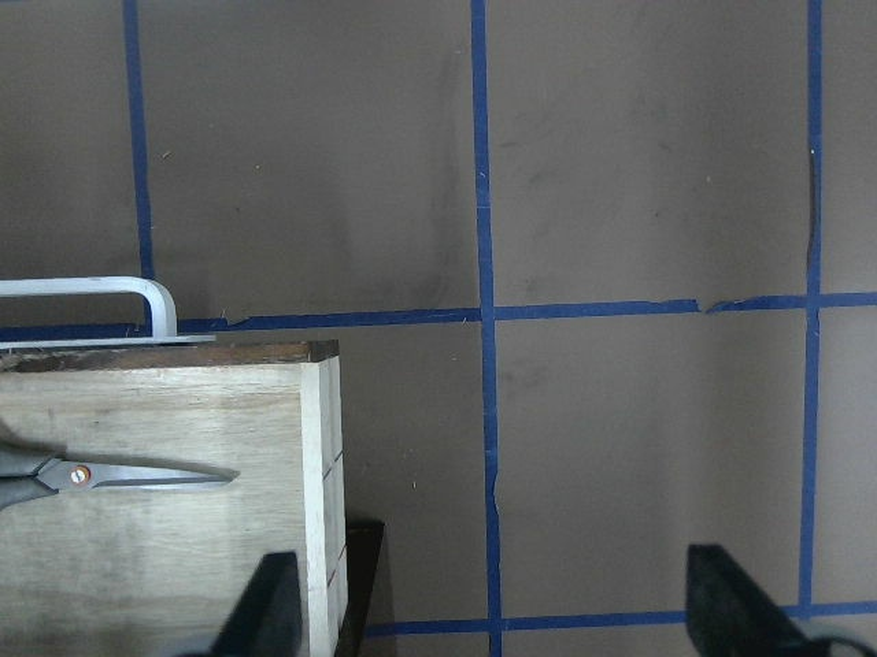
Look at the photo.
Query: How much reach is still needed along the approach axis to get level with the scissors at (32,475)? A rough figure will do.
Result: 18 centimetres
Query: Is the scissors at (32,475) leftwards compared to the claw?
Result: Yes
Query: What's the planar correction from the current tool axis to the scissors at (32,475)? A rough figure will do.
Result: Left: 23 centimetres / down: 4 centimetres
